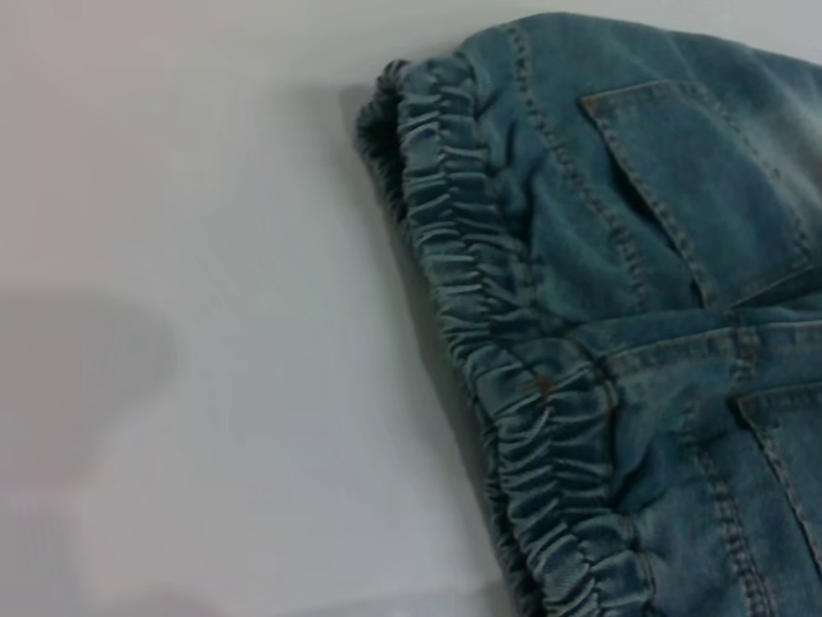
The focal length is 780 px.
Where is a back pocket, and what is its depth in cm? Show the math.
Pixel: (707, 183)
Edge pixels: (646, 85), (771, 287)
Size in the image = √((771 - 646)² + (287 - 85)²) = 238 px
Physical size ≈ 12.3 cm
Distance = focal length · physical size / size in the image = 780 · 12.3 / 238 = 40.3 cm
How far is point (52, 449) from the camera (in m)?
0.205
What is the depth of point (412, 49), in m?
0.345
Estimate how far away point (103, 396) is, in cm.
21.7
